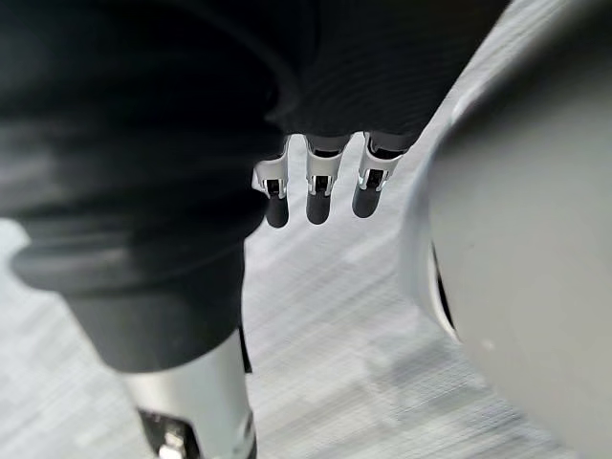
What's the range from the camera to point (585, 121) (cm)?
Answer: 8 cm
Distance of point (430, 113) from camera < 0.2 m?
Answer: yes
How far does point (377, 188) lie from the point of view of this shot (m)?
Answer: 0.18 m
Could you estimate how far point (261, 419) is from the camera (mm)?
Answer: 693 mm
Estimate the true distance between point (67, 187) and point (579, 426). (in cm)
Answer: 16 cm
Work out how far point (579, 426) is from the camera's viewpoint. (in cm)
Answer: 10 cm
